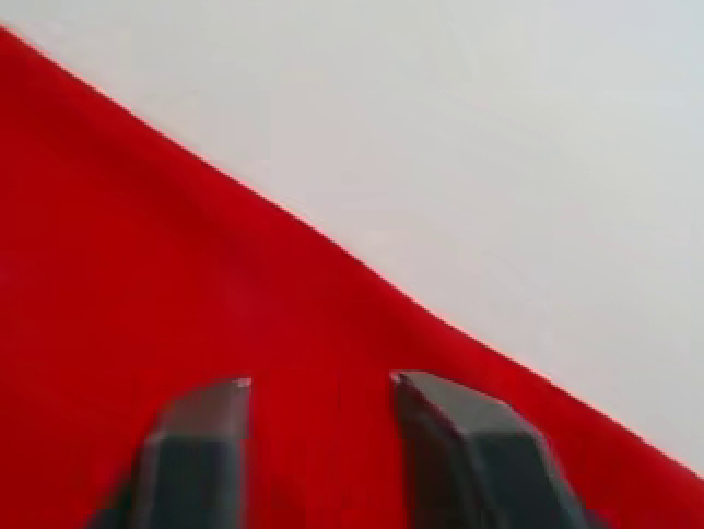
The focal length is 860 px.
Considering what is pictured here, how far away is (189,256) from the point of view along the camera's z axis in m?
0.151

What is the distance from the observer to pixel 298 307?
143mm

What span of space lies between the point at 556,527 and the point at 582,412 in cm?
7.0

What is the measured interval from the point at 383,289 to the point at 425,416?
0.066m

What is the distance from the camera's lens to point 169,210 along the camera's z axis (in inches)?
6.23

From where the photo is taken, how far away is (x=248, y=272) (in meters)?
0.149

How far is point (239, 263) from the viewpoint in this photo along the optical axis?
15.0 cm

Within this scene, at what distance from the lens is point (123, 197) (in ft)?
0.526

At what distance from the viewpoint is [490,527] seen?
0.214ft

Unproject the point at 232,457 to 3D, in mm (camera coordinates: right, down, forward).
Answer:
(-10, 16, 70)

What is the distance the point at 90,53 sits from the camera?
199 mm

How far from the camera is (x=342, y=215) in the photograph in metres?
0.162

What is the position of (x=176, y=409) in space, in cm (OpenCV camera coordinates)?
(-1.7, 1.4, 8.1)

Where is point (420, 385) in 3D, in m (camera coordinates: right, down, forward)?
(0.007, 0.012, 0.087)
